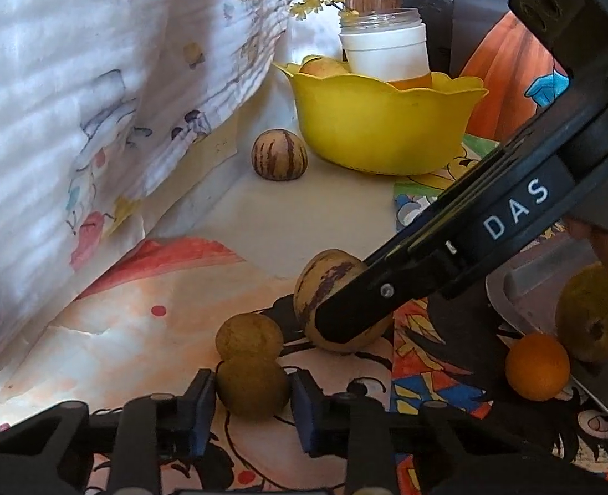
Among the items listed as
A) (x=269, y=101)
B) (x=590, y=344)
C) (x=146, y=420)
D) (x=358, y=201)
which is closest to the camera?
(x=146, y=420)

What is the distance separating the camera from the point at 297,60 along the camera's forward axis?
51.0cm

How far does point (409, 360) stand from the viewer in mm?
188

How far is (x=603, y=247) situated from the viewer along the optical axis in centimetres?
14.1

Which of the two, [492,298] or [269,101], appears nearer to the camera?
[492,298]

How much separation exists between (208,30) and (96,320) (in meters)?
0.18

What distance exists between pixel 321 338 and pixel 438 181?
0.28 m

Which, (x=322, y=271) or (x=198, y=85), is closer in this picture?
(x=322, y=271)

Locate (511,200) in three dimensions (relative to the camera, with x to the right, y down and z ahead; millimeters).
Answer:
(58, -14, 103)

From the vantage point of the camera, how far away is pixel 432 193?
0.38m

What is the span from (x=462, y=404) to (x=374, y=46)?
29.9 centimetres

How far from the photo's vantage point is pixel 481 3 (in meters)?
0.60

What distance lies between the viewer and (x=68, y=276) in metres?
0.14

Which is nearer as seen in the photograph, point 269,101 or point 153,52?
point 153,52

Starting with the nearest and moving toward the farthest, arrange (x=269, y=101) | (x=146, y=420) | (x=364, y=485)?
(x=364, y=485) → (x=146, y=420) → (x=269, y=101)

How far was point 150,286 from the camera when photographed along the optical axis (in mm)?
199

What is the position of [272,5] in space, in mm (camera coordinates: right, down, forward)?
(-21, -215, 319)

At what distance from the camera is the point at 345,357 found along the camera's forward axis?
7.47 inches

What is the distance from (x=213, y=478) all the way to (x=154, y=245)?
141 mm

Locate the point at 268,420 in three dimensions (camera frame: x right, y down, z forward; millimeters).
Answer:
(-13, 70, 156)

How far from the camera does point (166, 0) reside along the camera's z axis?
13.6 centimetres

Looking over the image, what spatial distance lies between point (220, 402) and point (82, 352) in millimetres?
66

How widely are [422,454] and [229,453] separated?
0.09 meters
